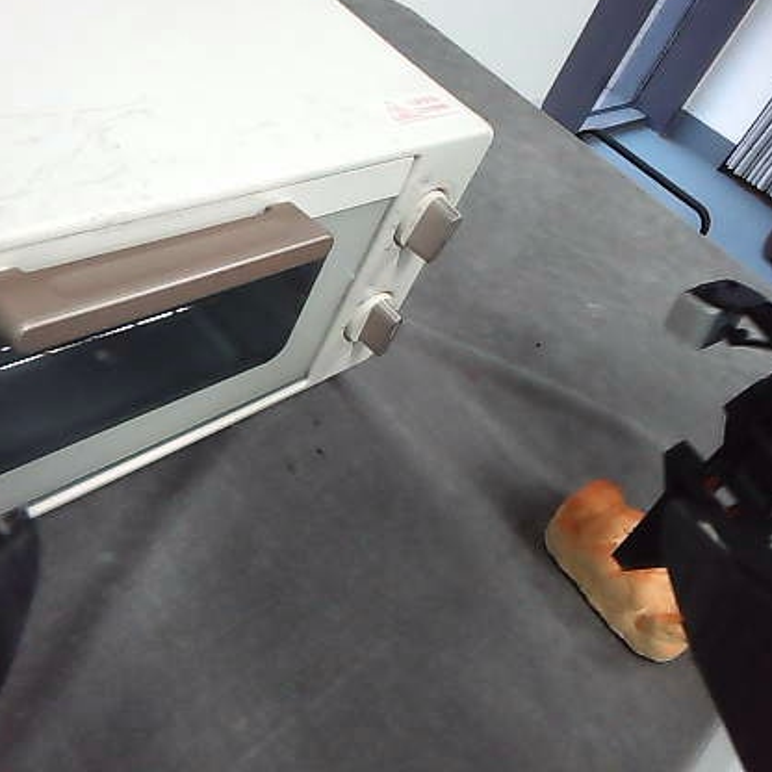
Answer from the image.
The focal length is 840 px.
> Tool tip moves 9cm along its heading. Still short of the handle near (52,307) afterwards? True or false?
true
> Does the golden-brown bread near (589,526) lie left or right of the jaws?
right
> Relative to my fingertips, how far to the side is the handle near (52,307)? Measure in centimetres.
left by 9.2cm
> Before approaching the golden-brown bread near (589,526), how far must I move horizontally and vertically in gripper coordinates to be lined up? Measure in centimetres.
right by 14.1cm, down by 21.9cm
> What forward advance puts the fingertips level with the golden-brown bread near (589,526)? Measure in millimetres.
330mm
